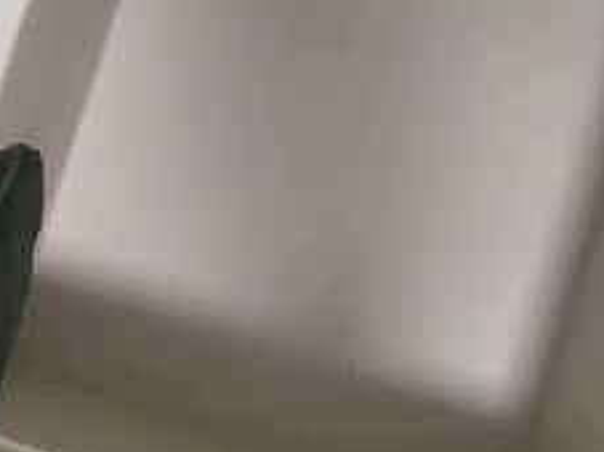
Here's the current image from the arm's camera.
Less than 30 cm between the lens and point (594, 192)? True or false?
false
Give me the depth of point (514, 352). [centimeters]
51.9 cm
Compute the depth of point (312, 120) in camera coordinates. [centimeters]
52.2 cm
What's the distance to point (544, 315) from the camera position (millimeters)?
517 mm
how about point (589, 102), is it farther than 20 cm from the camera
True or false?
true
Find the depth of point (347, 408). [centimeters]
52.5 cm
